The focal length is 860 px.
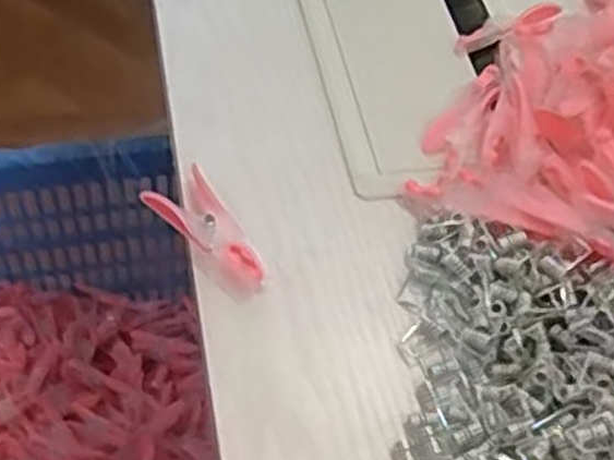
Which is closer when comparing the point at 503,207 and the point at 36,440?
the point at 503,207

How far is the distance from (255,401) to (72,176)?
0.59m

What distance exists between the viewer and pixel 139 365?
1045mm

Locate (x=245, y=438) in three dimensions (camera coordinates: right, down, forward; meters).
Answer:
(-0.028, 0.093, 0.386)

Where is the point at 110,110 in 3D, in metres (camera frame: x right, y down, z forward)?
(-0.372, -0.226, 1.597)

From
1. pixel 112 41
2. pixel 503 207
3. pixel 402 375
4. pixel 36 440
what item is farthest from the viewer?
pixel 112 41

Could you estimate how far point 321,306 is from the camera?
1.421 feet

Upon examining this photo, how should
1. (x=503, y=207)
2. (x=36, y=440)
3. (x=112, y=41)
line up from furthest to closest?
(x=112, y=41), (x=36, y=440), (x=503, y=207)

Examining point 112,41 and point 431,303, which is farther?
point 112,41

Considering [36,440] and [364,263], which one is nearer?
[364,263]

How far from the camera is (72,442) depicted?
2.850 ft

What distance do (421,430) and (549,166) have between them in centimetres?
15.7

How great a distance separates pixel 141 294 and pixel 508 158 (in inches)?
29.46

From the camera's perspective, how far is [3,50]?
1.62 meters

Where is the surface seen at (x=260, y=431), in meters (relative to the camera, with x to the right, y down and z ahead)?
(-0.022, 0.091, 0.389)

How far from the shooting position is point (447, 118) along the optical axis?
1.678 feet

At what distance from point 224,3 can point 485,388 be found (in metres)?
0.31

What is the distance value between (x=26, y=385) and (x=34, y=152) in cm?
26.8

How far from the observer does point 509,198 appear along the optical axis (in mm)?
461

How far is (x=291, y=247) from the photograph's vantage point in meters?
0.45

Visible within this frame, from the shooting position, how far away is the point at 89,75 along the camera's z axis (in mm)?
1608

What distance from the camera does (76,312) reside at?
107.2 centimetres

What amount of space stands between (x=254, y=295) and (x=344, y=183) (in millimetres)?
92
